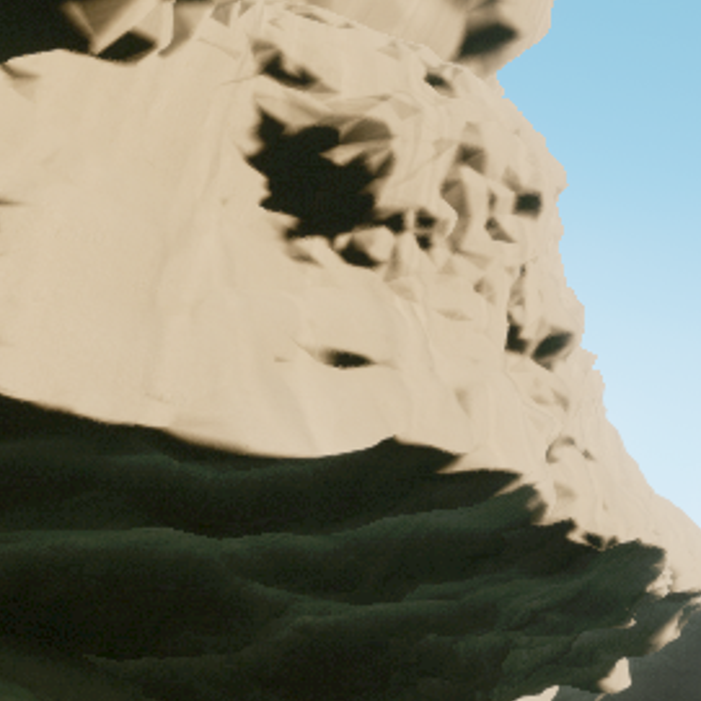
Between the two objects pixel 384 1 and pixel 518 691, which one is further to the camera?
pixel 518 691

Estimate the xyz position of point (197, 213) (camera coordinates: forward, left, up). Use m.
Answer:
(10.71, 1.90, 1.81)

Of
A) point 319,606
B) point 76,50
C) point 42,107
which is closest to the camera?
point 42,107

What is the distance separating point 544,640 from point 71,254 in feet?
63.3

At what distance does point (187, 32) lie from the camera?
1208cm

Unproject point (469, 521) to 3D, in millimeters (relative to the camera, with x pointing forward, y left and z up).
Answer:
(14625, -2075, -2712)

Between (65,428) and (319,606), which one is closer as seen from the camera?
(65,428)

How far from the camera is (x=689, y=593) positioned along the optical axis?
25.9m

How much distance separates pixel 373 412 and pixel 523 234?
739 centimetres

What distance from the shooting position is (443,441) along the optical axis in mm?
9072

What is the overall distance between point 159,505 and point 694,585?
20760mm

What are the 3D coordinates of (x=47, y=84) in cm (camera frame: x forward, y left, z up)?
(1010, 363, 328)

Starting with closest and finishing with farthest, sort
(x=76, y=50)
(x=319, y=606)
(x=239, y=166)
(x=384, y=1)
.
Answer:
(x=76, y=50), (x=239, y=166), (x=319, y=606), (x=384, y=1)

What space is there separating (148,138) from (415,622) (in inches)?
513

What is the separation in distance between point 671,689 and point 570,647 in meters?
40.7

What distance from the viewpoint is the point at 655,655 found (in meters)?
67.3

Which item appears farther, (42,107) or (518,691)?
(518,691)

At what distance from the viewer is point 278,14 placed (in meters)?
15.7

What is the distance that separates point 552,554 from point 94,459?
9885mm

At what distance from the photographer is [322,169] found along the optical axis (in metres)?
13.0

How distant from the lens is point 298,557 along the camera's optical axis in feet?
48.0

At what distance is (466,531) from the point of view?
1492 cm

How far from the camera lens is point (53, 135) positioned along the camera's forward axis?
945 centimetres
